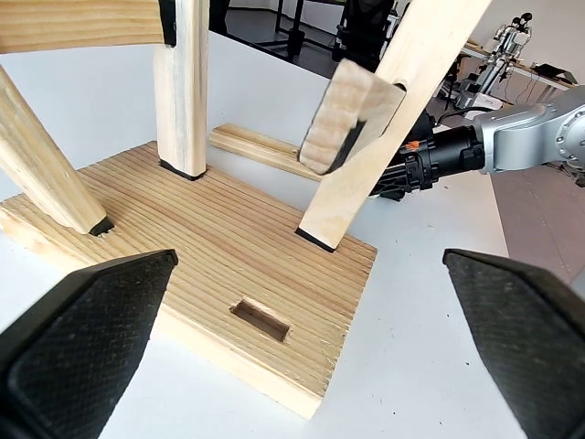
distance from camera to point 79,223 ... 166 millimeters
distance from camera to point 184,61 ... 191 millimeters
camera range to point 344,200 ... 202 millimeters
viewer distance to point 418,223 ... 329 millimeters
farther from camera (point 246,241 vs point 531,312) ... point 246,241
